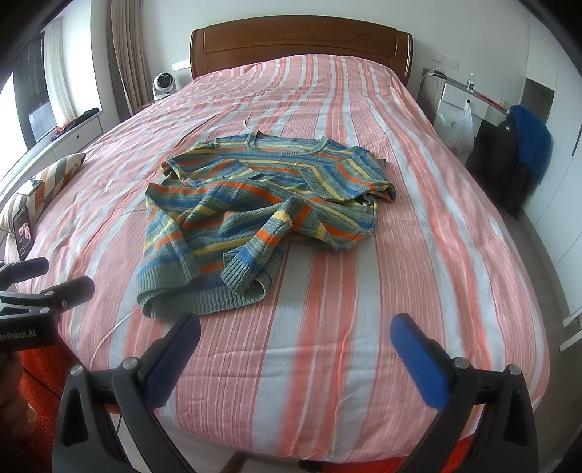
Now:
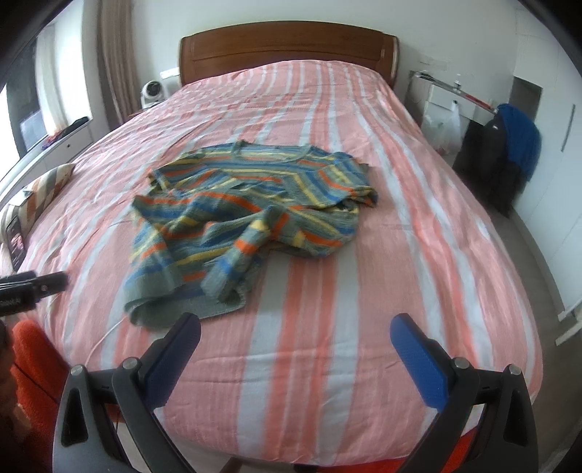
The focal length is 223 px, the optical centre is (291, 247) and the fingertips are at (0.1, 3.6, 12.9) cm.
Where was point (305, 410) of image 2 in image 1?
[324, 406]
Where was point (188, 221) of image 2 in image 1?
[205, 210]
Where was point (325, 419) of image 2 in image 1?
[343, 415]
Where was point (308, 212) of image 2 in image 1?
[328, 205]
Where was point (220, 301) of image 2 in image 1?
[238, 293]
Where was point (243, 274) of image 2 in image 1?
[264, 266]
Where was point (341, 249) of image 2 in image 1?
[361, 243]
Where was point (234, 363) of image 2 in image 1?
[253, 357]
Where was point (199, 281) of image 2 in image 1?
[218, 272]
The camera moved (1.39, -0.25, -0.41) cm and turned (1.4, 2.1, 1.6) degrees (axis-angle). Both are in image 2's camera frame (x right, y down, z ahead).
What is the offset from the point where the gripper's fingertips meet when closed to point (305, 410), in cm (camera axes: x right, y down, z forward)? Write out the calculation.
In image 1: (324, 406)
Lens distortion: too large to triangulate
Depth ~ 15.2 cm
Right of the camera ~ 1.1 cm
Down from the camera ~ 13.8 cm
From the fingertips = (right, down, depth) - fingertips = (1.1, 13.8, 15.2) - (0.1, 3.6, 12.9) = (1.0, 10.2, 2.3) cm
Between the fingers? no
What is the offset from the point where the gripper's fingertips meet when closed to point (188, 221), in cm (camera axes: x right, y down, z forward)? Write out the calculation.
In image 1: (205, 210)
Lens distortion: small
Without the rotation = (205, 210) rotated by (-1.4, -2.1, -1.6) degrees = (195, 218)
Shift in x = 195 - 188 = 7 px, too small to triangulate
Depth ~ 26.6 cm
Right of the camera ~ -13.5 cm
Down from the camera ~ -3.4 cm
From the fingertips = (right, down, depth) - fingertips = (-13.5, -3.4, 26.6) - (0.1, 3.6, 12.9) = (-13.6, -7.0, 13.7) cm
Between the fingers? no
